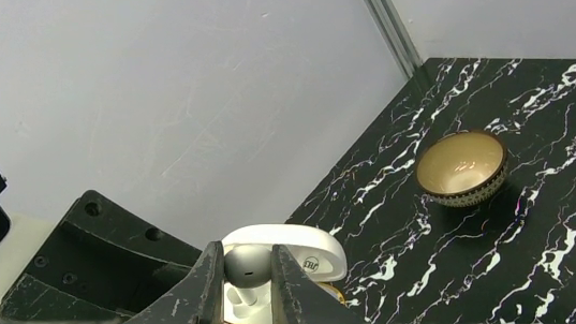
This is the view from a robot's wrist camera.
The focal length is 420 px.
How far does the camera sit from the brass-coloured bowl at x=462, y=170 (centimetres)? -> 55.8 centimetres
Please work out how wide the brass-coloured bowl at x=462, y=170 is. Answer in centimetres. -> 10.9 centimetres
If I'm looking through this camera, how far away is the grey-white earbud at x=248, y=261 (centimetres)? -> 14.5 centimetres
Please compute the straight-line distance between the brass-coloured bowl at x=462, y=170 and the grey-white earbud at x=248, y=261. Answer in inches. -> 19.8 inches
